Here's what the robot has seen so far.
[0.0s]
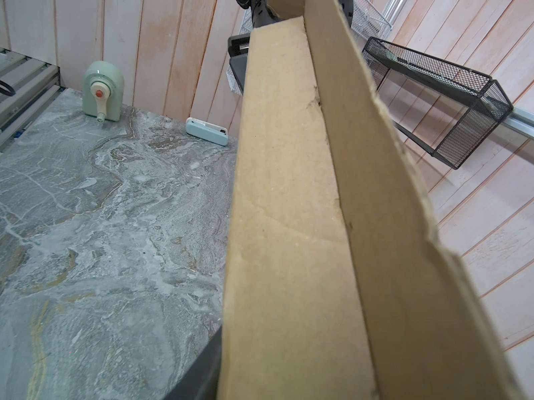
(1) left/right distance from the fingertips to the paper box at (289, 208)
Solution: left: 0.3 centimeters
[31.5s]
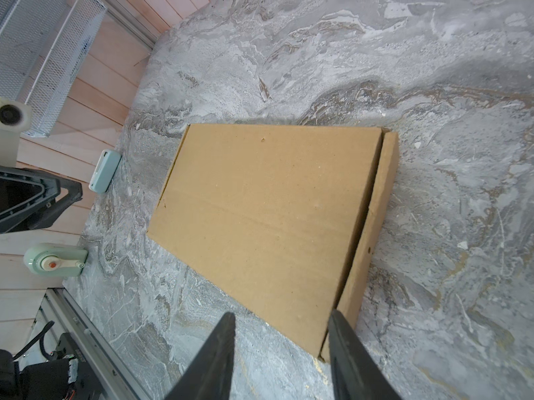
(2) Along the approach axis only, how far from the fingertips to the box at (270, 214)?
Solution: 11.4 centimeters
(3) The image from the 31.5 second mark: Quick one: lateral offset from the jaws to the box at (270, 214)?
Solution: left: 0.7 centimeters
